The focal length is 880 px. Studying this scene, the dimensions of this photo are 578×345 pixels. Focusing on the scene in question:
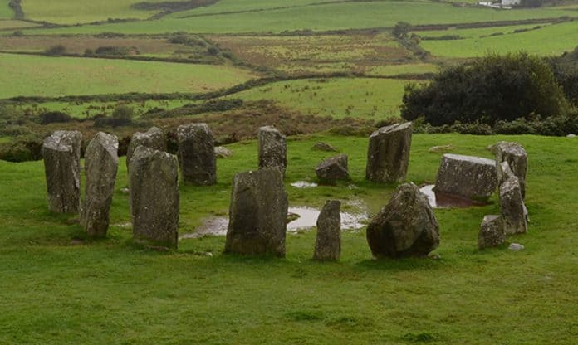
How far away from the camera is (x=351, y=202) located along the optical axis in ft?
103

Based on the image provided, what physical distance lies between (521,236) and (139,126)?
44.5 meters

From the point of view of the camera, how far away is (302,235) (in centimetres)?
2648

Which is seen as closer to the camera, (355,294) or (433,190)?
(355,294)

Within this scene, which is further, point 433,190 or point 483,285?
point 433,190

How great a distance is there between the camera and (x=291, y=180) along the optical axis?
34500mm

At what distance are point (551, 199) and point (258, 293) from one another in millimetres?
14722

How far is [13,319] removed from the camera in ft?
54.8

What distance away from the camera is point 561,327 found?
16.7m

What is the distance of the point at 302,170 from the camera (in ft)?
119

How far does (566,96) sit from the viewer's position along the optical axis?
2539 inches

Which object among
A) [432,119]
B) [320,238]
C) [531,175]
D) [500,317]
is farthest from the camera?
[432,119]

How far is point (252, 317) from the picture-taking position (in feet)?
57.1

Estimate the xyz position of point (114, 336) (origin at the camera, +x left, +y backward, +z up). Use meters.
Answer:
(3.22, -16.22, -3.03)

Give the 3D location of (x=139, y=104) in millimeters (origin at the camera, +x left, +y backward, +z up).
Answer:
(13150, -77562, 5970)

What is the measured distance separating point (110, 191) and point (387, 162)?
12885mm

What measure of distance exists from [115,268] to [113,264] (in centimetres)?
32

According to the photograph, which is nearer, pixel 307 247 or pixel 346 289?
pixel 346 289

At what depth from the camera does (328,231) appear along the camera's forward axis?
22.2m

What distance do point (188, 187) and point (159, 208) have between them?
10109 millimetres

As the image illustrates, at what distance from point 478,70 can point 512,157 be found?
28.9 m

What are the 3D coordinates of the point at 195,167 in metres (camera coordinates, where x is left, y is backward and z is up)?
(3.57, -33.62, 0.17)

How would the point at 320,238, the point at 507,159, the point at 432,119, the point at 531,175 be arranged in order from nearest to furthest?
the point at 320,238, the point at 507,159, the point at 531,175, the point at 432,119
